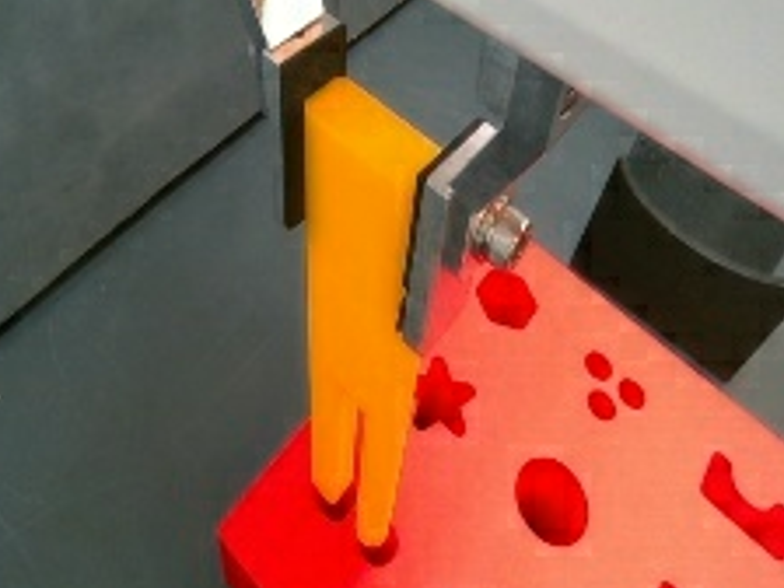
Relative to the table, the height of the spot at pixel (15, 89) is 7.2 centimeters.
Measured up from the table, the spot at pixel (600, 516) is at 4.9 centimeters.
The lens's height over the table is 28.4 centimeters.
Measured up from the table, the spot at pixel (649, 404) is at 4.9 centimeters.
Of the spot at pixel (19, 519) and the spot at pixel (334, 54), the spot at pixel (19, 519) is lower.
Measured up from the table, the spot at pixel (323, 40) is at 21.1 centimeters.
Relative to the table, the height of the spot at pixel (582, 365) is 4.9 centimeters.
